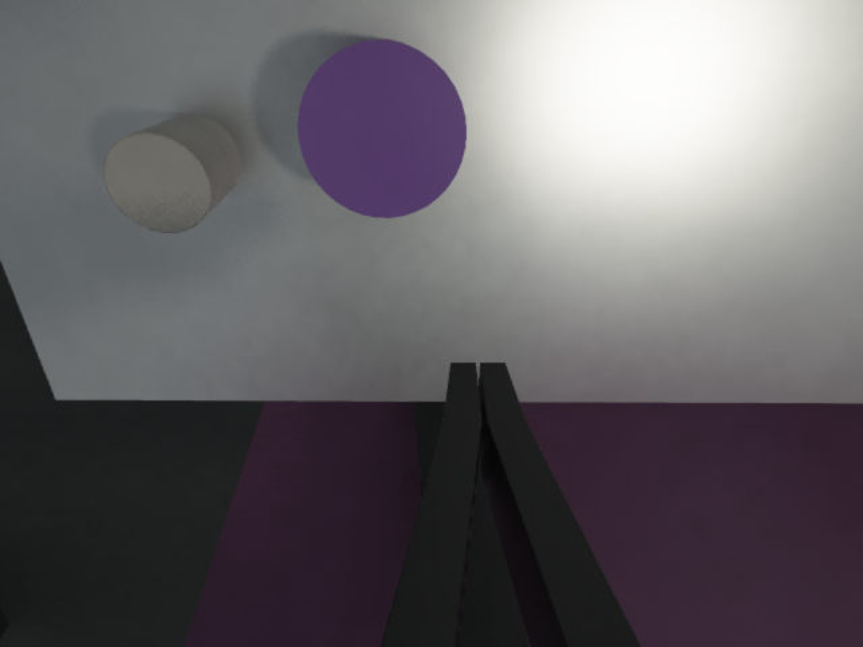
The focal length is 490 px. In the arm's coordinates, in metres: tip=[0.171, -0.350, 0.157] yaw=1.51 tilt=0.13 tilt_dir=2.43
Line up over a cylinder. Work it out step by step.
Cylinder: pixel (382, 128)
Where the gripper would land: (431, 213)
Error right in the picture ≈ -0.021 m
Error up in the picture ≈ 0.045 m
Picture right, in the arm's axes = (cos(yaw), sin(yaw)) = (cos(1.51), sin(1.51)) = (0.061, 0.998)
Picture up, in the arm's axes = (-sin(yaw), cos(yaw)) = (-0.998, 0.061)
Move = error right × picture right + error up × picture up = -0.021 × (0.061, 0.998) + 0.045 × (-0.998, 0.061) = (-0.046, -0.018) m
Target = tip + move = (0.171, -0.350) + (-0.046, -0.018) = (0.125, -0.368) m
Distance to move = √((-0.046)² + (-0.018)²) = 0.049 m
Already lined up (within 0.02 m)? 0.049 ≥ 0.02, so no
